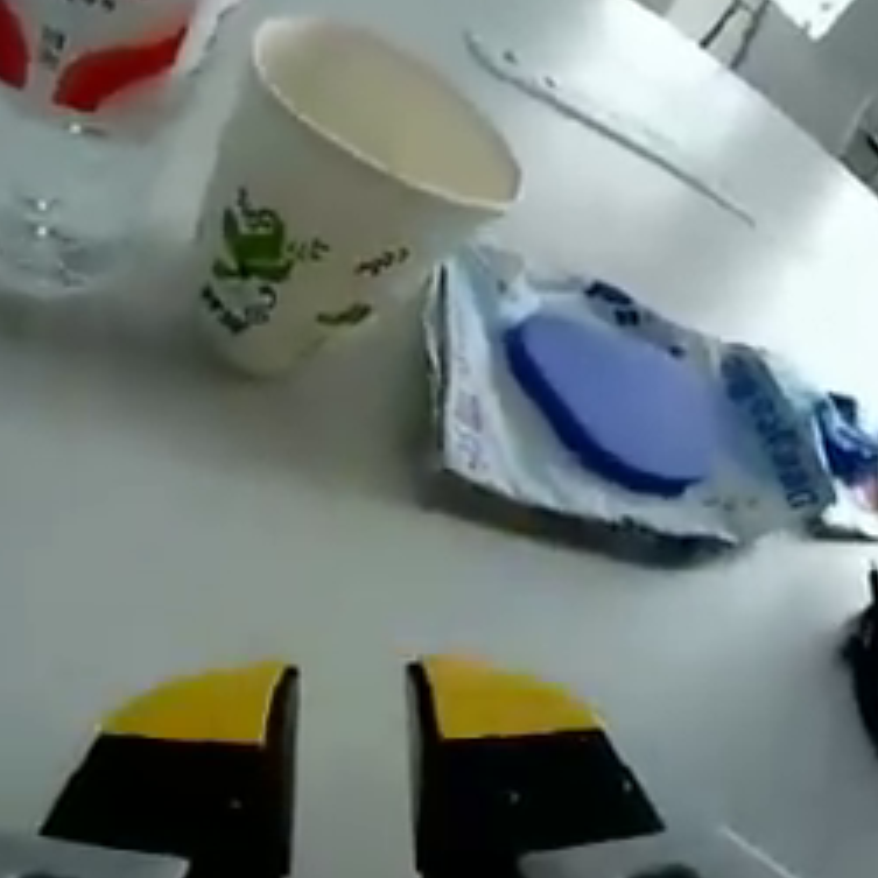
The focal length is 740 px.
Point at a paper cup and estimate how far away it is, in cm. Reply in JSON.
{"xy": [358, 169], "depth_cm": 14.9}
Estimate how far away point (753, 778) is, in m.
0.193
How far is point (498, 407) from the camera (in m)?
0.235
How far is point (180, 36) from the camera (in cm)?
13.4
